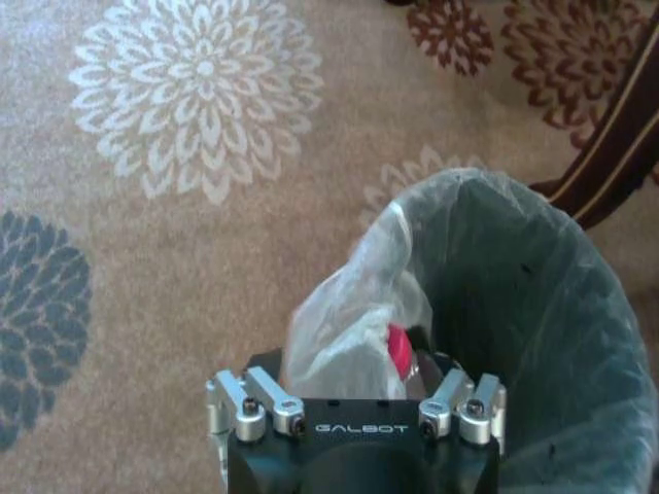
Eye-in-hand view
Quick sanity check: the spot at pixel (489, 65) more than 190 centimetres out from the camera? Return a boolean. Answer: False
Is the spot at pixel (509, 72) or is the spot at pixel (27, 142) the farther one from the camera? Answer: The spot at pixel (509, 72)
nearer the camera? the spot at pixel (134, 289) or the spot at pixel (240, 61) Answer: The spot at pixel (134, 289)
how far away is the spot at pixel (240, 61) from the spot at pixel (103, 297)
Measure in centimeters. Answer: 39.5 centimetres
